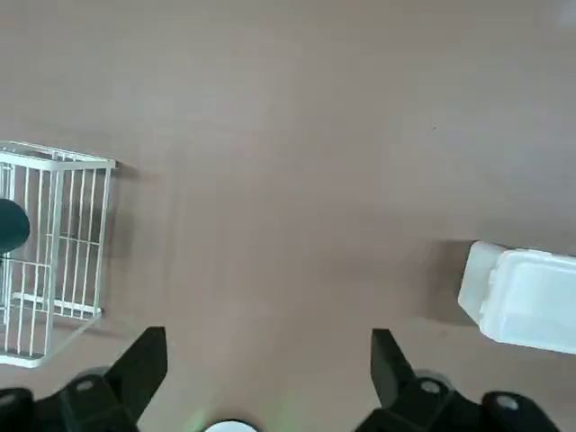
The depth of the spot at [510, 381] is seventy centimetres.
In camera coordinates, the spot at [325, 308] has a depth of sixty-eight centimetres.
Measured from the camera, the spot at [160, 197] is sixty-five centimetres away.
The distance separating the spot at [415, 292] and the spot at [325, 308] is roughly eighteen centimetres.
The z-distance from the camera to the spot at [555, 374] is sixty-nine centimetres.
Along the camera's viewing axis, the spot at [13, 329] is seventy centimetres out.
